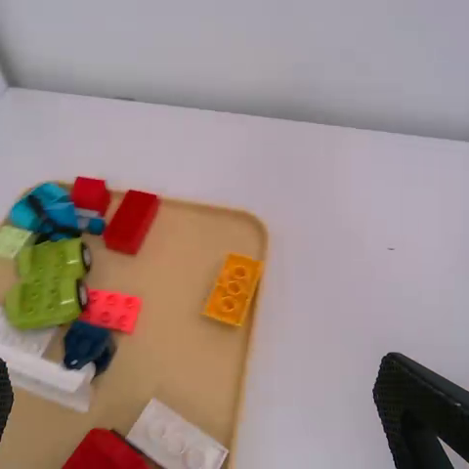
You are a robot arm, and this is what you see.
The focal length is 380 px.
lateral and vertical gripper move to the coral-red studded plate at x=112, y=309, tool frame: left by 68 mm, down by 125 mm
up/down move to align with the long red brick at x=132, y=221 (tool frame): down by 75 mm
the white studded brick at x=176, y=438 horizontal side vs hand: left
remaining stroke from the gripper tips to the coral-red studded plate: 196 mm
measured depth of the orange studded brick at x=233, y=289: 324 mm
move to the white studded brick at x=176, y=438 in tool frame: left by 11 mm, down by 168 mm, forward by 105 mm
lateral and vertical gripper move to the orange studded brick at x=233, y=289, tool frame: right by 34 mm, down by 109 mm
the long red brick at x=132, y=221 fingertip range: 285 mm
